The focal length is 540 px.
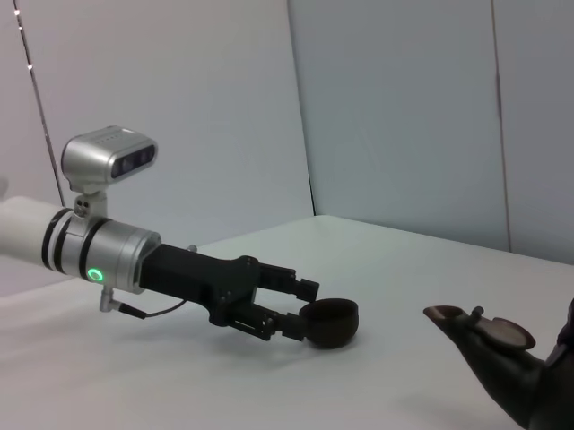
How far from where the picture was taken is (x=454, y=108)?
66.9 centimetres

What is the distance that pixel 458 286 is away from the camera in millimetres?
549

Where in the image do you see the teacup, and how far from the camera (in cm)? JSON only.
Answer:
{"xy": [331, 321], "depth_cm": 45.1}

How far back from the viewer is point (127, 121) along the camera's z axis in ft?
2.556

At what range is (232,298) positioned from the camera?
43.5 cm

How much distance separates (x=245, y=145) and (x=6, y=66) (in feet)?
1.137

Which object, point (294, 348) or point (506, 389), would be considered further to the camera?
point (294, 348)

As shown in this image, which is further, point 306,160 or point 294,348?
point 306,160

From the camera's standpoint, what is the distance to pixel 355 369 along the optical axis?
0.413 m

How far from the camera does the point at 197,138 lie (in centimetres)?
83.5

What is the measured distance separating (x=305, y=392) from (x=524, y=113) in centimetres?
39.6

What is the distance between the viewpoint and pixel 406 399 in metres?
0.365

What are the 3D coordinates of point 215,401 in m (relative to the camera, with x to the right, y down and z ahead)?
(-0.056, 0.134, 0.395)

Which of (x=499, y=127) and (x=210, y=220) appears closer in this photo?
(x=499, y=127)

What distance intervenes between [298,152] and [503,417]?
2.130 feet

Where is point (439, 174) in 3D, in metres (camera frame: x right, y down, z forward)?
(0.192, -0.055, 0.712)

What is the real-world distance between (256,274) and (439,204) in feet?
1.140

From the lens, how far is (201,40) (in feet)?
2.673
